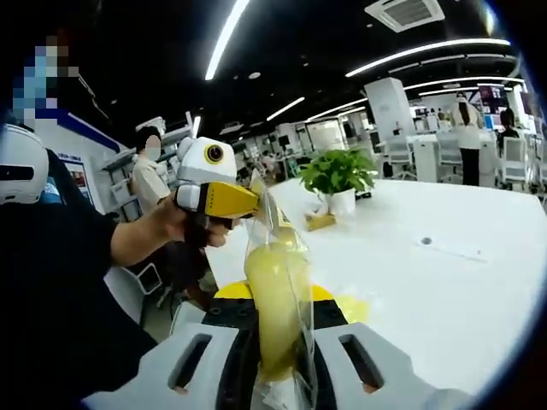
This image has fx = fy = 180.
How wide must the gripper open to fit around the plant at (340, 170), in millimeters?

I'd say 181 mm.

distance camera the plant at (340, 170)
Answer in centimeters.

I'd estimate 72.0 cm.

